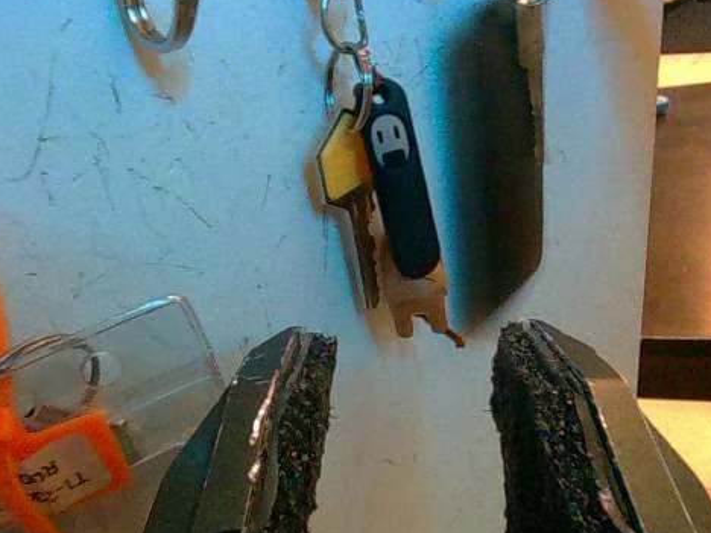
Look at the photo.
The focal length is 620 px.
In camera coordinates, pixel <524, 41> has a depth of 184 millimeters.
Of pixel <482, 210> and pixel <634, 305>, nearest the camera position is pixel <482, 210>.
The 3D distance between pixel <236, 227> and pixel <524, 41> comes to 115 millimeters.
A string stretched from pixel <347, 140> to pixel <482, 210> would measure 66 millimeters.
From where the picture was taken, pixel <236, 227> is about 117 millimeters away.
The camera is separated from pixel <347, 140> by 134 millimeters.
